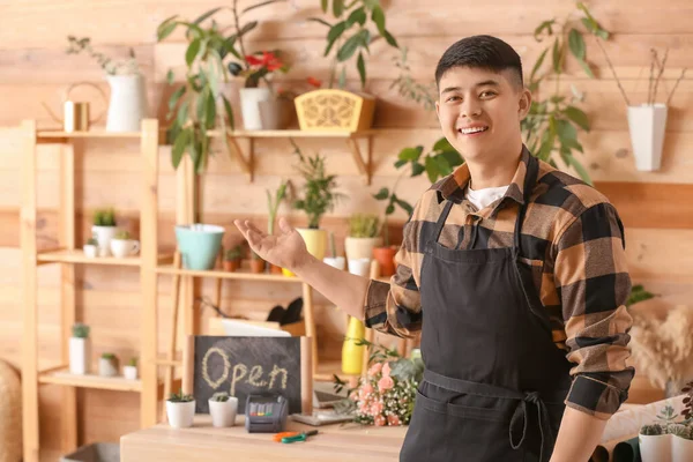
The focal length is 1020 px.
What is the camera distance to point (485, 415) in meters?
1.68

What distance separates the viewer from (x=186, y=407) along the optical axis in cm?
242

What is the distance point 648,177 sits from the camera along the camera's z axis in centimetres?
360

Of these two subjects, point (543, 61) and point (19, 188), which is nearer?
point (543, 61)

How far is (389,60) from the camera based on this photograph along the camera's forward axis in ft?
12.6

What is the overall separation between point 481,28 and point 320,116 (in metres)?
0.67

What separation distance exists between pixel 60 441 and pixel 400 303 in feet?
9.86

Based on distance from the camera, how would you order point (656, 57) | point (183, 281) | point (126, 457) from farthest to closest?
point (183, 281)
point (656, 57)
point (126, 457)

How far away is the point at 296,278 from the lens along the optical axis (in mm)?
3787

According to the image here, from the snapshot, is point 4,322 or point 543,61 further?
point 4,322

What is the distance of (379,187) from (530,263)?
2319 mm

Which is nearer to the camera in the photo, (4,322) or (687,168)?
(687,168)

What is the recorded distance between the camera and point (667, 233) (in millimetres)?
3604

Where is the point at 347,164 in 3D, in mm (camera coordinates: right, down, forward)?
(2, -258, 3947)

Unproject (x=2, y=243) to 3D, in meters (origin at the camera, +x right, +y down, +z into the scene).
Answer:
(-1.51, 0.05, 4.46)

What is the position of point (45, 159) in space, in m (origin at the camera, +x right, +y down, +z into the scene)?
(-1.30, -0.31, 4.39)

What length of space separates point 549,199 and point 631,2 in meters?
2.17

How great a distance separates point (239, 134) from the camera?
3830mm

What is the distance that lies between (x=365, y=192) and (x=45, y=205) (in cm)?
146

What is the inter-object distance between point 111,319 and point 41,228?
51cm

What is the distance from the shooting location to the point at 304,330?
3.87 metres

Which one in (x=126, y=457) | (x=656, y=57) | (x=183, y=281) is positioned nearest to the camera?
(x=126, y=457)

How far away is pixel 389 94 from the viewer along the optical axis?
385 cm
